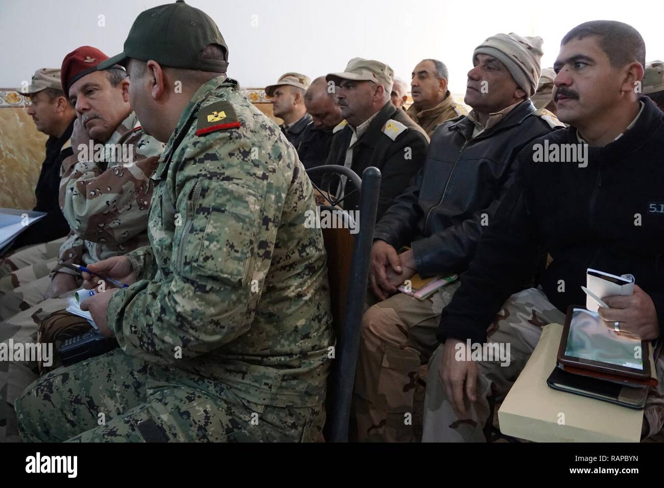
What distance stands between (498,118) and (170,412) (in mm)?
1442

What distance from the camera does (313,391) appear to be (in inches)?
41.9

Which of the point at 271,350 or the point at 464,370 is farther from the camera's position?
the point at 464,370

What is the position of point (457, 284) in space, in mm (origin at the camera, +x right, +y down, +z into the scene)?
(394, 128, 1722)

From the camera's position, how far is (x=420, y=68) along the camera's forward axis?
3912 millimetres

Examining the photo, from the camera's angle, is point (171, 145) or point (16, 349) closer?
point (171, 145)

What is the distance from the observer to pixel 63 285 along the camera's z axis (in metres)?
1.79

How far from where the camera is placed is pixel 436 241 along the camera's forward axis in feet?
5.70

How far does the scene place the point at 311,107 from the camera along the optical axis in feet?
10.7

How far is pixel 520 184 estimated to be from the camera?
59.9 inches

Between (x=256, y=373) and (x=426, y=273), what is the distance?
87 cm

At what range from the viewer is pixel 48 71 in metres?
2.86

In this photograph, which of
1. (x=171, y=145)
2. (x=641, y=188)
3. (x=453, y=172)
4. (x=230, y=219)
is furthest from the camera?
(x=453, y=172)

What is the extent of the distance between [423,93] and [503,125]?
7.01ft

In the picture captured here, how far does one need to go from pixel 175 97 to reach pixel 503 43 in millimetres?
1369

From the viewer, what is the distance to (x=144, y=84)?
109 cm

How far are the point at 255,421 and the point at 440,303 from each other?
2.64ft

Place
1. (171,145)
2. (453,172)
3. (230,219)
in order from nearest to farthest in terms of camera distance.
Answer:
(230,219) → (171,145) → (453,172)

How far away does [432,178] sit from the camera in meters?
1.97

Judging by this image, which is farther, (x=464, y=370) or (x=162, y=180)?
(x=464, y=370)

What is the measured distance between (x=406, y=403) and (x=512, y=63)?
4.10 ft

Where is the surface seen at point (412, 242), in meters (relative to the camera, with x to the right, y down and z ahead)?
(0.26, -0.01, 1.80)

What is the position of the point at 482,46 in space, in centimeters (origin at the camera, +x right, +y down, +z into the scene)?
(56, -73, 203)
